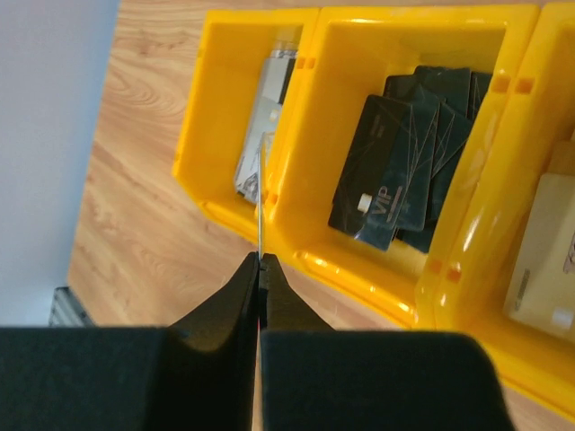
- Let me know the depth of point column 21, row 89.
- about 56.2 centimetres
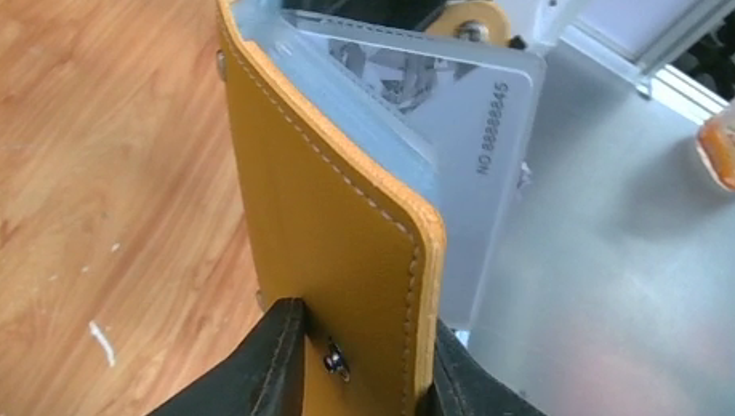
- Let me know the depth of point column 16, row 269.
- about 45.3 centimetres
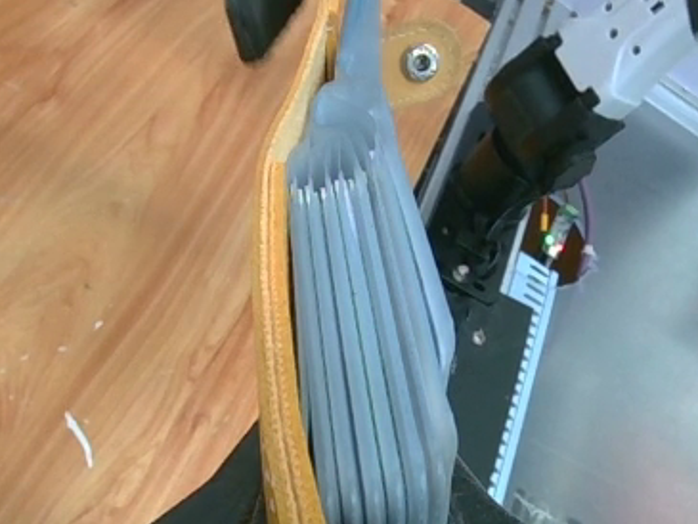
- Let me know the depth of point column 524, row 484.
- about 55.6 centimetres
